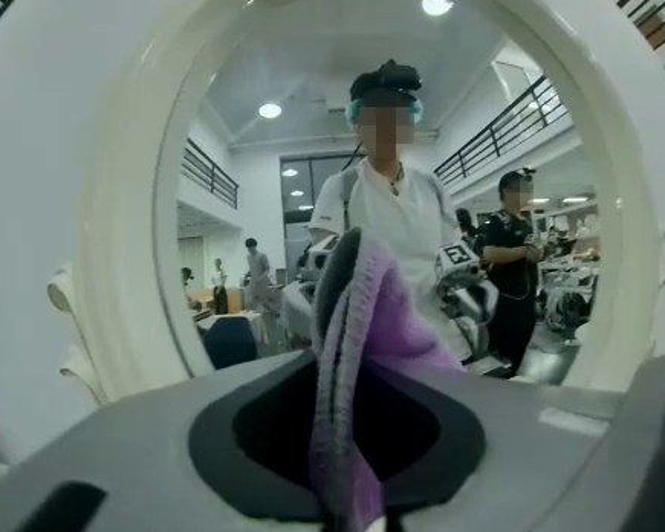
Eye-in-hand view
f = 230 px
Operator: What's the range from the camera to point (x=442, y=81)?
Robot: Approx. 158.5 inches.
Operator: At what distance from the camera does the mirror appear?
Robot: I can't find the mirror in this picture.
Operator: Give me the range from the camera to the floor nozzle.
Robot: I can't find the floor nozzle in this picture.
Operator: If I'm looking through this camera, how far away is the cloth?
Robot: Approx. 3.7 inches.
